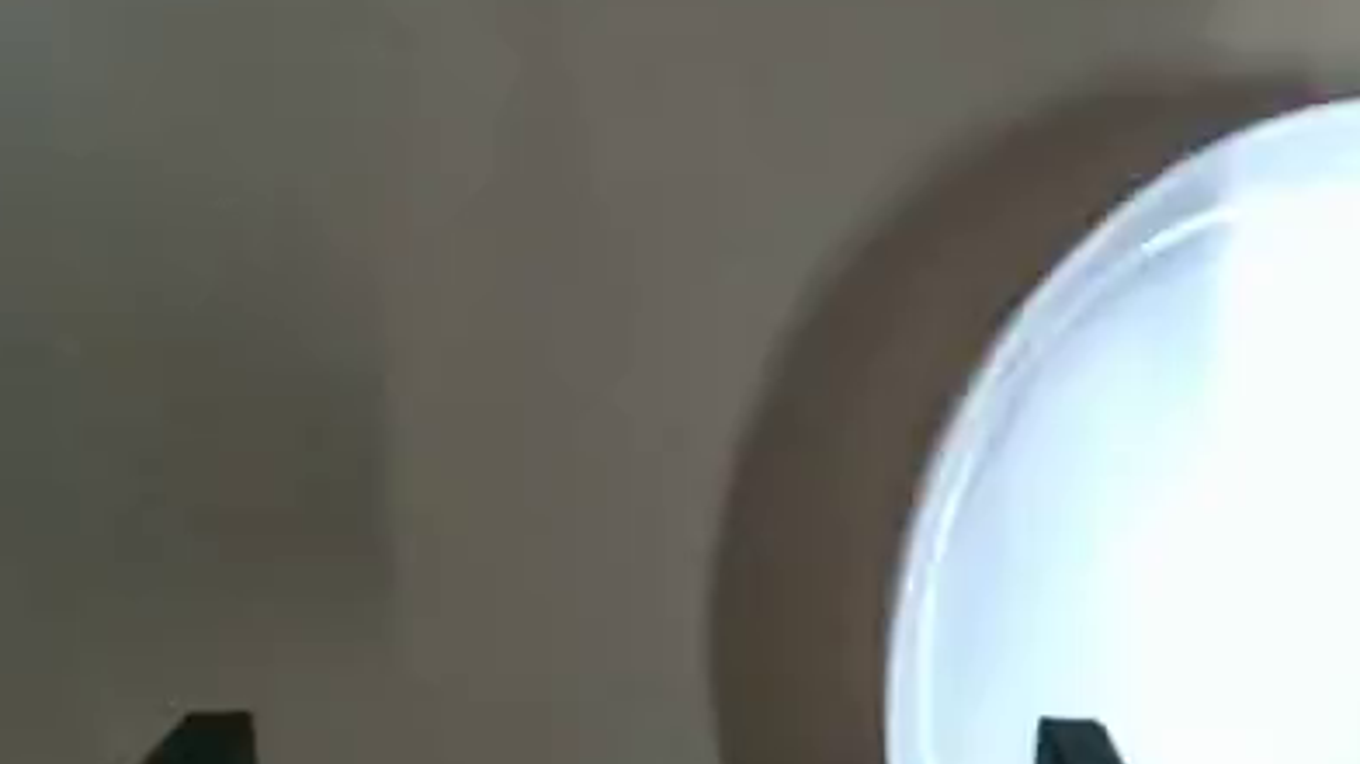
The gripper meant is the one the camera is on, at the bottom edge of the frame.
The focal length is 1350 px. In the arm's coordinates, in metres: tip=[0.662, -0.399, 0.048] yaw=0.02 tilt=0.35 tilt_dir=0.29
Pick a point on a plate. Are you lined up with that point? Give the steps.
Plate: at (1354, 484)
Spot straight below the gripper: (569, 633)
Offset right in the image: about 0.139 m
Offset up in the image: about 0.015 m
Image right, in the arm's axes = (cos(yaw), sin(yaw)) = (cos(0.02), sin(0.02)) = (1.000, 0.020)
Image up, in the arm's axes = (-sin(yaw), cos(yaw)) = (-0.020, 1.000)
Move = offset right * image right + offset up * image up = 0.139 * (1.000, 0.020) + 0.015 * (-0.020, 1.000) = (0.139, 0.018) m
Target = tip + move = (0.662, -0.399) + (0.139, 0.018) = (0.801, -0.381) m
Length of the move = sqrt(0.139^2 + 0.018^2) = 0.140 m
Lined up (within 0.02 m)? 0.140 >= 0.02, so no
